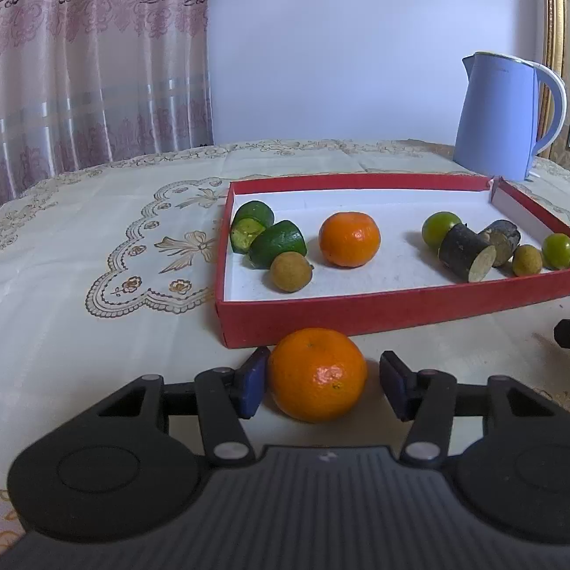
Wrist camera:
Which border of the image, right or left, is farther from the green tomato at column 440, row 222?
left
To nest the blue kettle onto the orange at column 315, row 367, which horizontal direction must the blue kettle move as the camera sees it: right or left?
left
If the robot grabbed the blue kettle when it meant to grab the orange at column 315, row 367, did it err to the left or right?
right
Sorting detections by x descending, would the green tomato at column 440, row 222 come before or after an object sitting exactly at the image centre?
before
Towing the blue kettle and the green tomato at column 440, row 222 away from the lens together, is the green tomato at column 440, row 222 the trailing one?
yes
